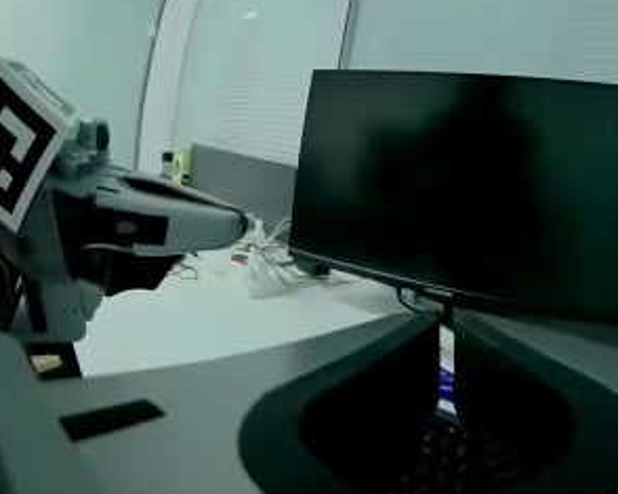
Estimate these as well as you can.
I'm wondering how far the spot at (265, 80) is from the spot at (539, 143). [millimetres]
1035 millimetres
Is the spot at (600, 74) nearer to the camera than the spot at (423, 64), or the other way round?
The spot at (600, 74)
Estimate depth: the spot at (261, 106). [millimetres]
1158 millimetres
What's the depth of the spot at (265, 80) in this frame? [millimetres]
1126 millimetres
how far away is the spot at (406, 34) from the camera in this shot
[millimetres]
645 millimetres
